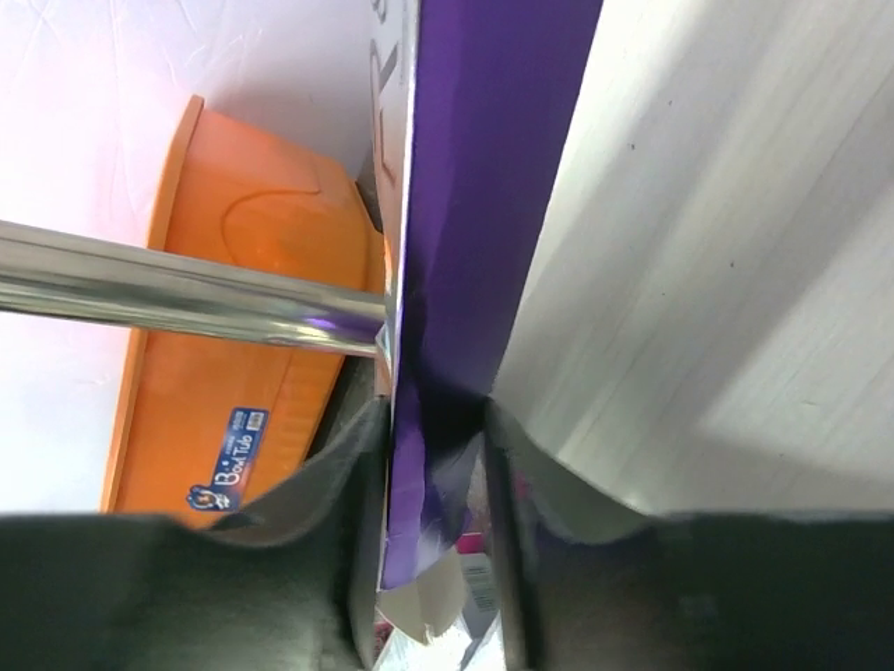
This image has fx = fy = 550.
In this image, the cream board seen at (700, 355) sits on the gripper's right.
